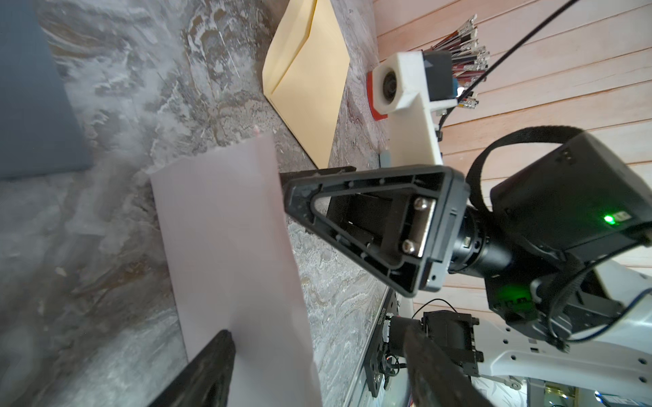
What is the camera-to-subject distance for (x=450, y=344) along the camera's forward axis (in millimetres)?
348

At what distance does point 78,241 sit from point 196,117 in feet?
0.263

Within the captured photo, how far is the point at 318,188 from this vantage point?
0.389 ft

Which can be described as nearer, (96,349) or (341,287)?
(96,349)

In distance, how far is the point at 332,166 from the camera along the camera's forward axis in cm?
28.9

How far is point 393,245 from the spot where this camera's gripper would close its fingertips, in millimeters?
57

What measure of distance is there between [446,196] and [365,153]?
0.988 feet

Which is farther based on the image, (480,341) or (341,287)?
(480,341)

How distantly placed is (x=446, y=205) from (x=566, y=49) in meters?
0.600

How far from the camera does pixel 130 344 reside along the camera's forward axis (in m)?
0.102

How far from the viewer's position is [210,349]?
0.260 feet

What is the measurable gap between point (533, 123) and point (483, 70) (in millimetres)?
245

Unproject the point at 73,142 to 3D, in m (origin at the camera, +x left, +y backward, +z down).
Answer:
(0.096, -0.089, -0.024)

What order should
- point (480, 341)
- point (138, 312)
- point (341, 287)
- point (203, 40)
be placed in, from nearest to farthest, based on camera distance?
point (138, 312), point (203, 40), point (341, 287), point (480, 341)

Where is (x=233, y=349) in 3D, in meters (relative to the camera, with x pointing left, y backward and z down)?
(0.034, -0.090, 0.053)

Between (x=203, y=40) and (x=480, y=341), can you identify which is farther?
(x=480, y=341)

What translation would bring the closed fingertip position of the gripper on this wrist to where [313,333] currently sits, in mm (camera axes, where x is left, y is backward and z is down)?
(7, -134, 68)

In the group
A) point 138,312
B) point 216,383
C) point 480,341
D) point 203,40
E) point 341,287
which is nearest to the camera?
point 216,383

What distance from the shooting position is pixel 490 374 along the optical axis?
0.316 m

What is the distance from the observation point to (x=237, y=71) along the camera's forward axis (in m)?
0.164

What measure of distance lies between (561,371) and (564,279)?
0.824ft

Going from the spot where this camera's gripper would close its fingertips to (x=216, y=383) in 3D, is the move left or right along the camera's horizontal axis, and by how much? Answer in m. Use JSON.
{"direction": "left", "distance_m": 0.035}

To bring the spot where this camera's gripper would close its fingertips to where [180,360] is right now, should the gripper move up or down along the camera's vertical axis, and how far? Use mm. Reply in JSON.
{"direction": "down", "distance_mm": 25}

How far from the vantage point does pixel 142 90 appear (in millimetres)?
112

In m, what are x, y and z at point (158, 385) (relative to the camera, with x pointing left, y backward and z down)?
(0.078, -0.110, 0.080)

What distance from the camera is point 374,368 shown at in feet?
1.158

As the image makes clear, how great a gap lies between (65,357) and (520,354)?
1.447 ft
